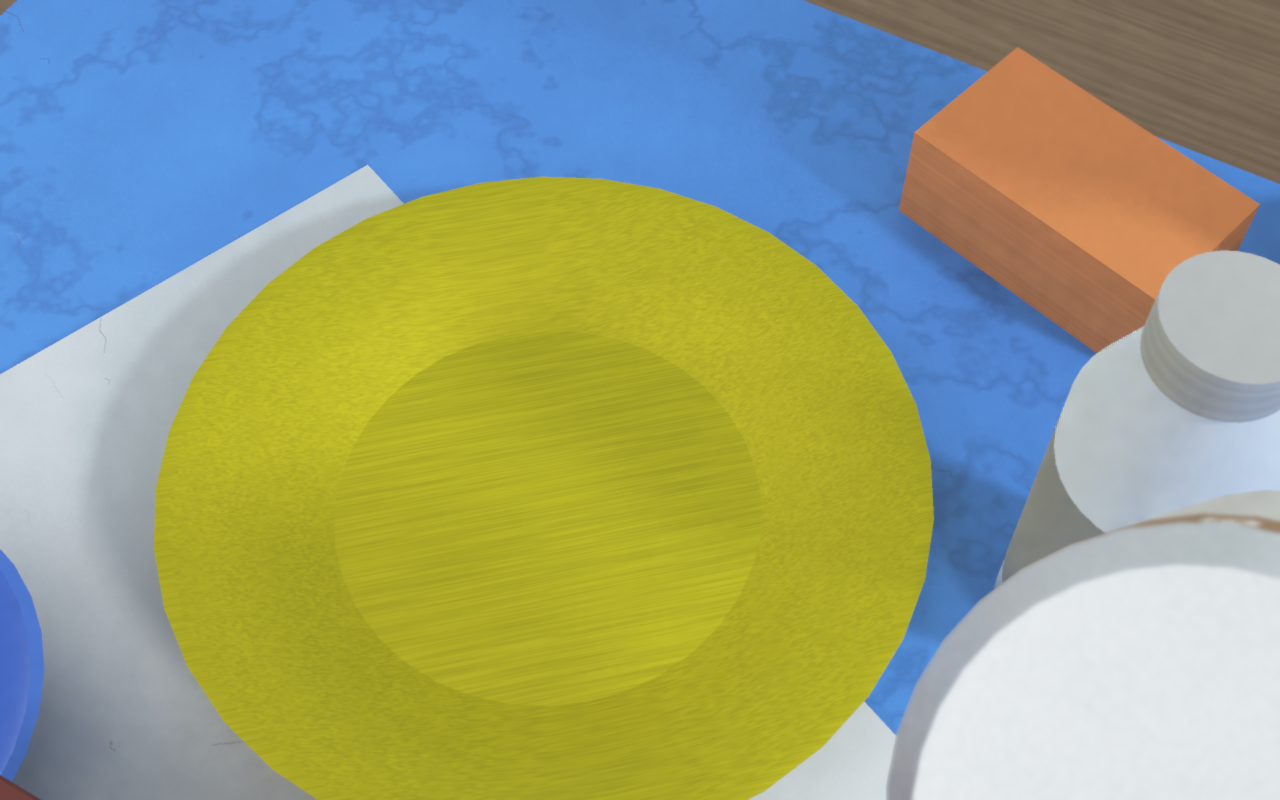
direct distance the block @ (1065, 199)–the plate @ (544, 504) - 0.159 meters
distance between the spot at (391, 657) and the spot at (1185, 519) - 0.258 meters
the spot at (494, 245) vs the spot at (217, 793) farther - the spot at (494, 245)
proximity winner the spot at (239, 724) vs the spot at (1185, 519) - the spot at (1185, 519)
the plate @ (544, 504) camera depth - 0.424 meters
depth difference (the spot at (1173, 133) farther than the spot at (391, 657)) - 0.978 meters
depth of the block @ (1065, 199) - 0.441 meters
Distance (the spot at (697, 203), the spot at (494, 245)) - 0.057 meters
